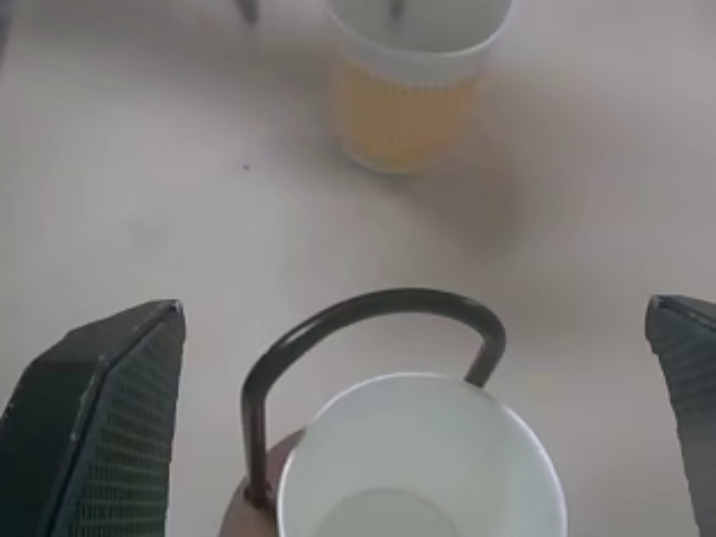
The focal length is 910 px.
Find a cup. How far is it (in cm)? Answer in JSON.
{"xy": [406, 74], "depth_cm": 32.5}
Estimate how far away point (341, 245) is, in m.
0.371
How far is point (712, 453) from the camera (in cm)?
8.8
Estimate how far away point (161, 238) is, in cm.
36.8
